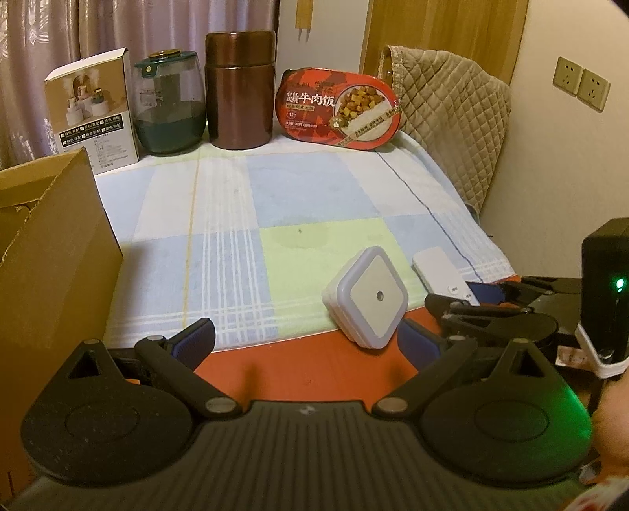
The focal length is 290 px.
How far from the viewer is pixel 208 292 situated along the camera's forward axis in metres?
0.249

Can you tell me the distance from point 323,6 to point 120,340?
2.740 feet

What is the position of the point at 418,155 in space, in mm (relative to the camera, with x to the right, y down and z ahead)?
(195, -165, 471)

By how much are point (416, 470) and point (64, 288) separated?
8.47 inches

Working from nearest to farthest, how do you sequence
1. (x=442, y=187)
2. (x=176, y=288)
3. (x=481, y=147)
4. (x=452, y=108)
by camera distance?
(x=176, y=288) → (x=442, y=187) → (x=452, y=108) → (x=481, y=147)

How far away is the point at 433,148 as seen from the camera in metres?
0.603

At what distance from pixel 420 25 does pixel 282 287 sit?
0.600 metres

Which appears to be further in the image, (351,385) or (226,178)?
(226,178)

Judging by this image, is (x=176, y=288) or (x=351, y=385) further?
(x=176, y=288)

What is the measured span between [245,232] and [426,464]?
0.948 ft

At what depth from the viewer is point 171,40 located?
0.900 metres

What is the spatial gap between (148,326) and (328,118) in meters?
0.405

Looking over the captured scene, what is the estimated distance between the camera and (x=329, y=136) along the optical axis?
1.531ft

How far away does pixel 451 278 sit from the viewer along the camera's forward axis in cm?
26.0

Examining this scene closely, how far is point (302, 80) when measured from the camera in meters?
0.427

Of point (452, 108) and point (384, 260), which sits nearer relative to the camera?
point (384, 260)

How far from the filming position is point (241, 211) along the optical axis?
1.094ft

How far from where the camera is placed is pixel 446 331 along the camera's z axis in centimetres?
18.8

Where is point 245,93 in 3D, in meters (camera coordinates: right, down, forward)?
(-0.094, -0.235, 0.392)

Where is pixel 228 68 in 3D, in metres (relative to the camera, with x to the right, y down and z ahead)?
(-0.116, -0.265, 0.360)

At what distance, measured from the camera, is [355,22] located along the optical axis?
1.568ft

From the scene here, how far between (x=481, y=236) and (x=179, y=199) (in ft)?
1.294

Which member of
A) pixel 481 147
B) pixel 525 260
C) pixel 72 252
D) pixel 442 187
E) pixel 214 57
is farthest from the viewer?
pixel 525 260
